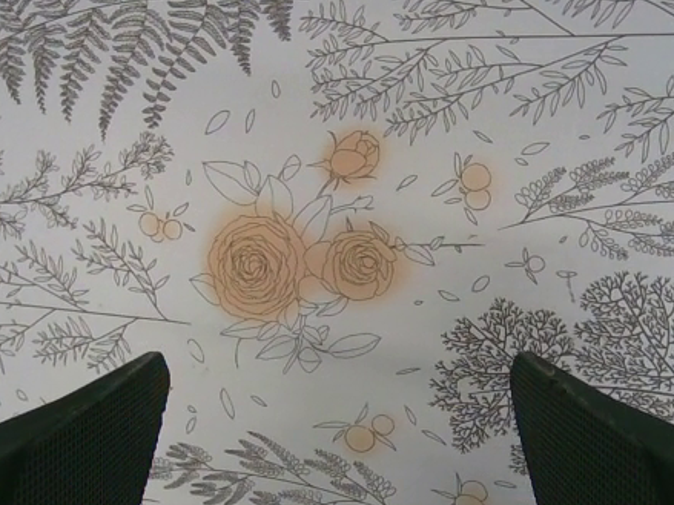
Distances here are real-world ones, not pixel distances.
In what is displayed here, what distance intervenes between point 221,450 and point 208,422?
0.013 metres

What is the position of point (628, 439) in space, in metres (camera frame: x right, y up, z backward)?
(0.044, -0.028, -0.088)

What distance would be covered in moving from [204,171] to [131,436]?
0.135 metres

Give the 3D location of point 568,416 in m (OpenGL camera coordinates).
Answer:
(0.043, -0.030, -0.109)

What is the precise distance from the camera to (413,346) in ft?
0.725

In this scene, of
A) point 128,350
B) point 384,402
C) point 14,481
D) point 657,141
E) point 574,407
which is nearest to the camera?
point 14,481

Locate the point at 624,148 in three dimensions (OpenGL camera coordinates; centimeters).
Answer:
(9.5, 3.4, -20.0)

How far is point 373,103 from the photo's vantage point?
220 millimetres

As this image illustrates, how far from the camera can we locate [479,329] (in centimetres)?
21.5

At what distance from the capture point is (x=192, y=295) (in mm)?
242

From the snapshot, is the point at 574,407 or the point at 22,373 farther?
the point at 22,373

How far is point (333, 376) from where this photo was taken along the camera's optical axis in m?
0.229

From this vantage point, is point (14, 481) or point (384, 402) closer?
point (14, 481)

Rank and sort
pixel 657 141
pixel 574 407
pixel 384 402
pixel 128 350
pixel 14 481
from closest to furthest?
pixel 14 481, pixel 574 407, pixel 657 141, pixel 384 402, pixel 128 350

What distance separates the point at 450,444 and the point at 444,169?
100 millimetres

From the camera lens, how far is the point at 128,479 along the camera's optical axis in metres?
0.120

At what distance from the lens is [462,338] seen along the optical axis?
0.216m

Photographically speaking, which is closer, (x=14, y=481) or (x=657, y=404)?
(x=14, y=481)

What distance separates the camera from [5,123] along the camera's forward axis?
25.9 cm

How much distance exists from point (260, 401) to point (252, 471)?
0.030 metres

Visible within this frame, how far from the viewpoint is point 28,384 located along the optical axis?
26.3 cm

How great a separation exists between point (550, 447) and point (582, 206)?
110 mm

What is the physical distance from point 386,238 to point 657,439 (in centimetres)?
14.1
